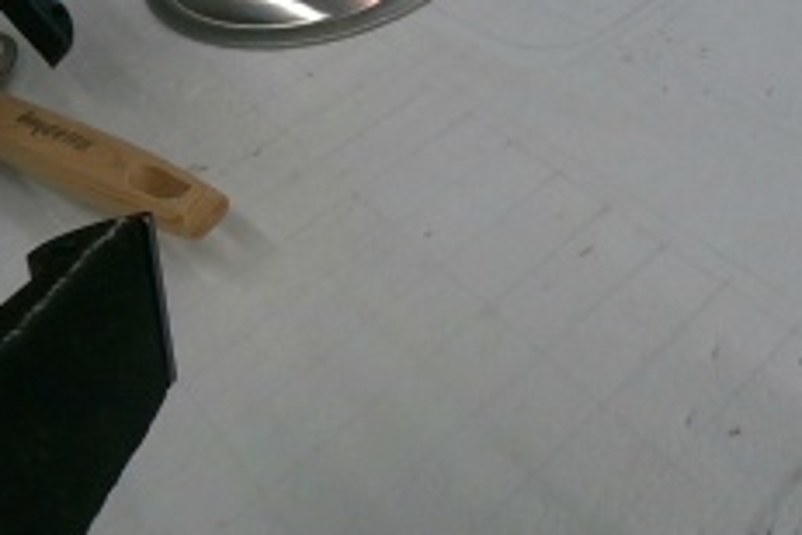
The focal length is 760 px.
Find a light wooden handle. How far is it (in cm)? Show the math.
Location: (92, 165)
Endpoints: (76, 201), (106, 135)
Apparent size = sqrt((106 - 76)^2 + (201 - 135)^2) = 72 px
Actual size ≈ 2.1 cm
Distance = focal length * actual size / apparent size = 760 * 2.1 / 72 = 22.2 cm
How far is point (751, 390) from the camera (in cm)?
17.5
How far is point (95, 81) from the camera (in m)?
0.28
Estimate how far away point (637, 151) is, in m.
0.23
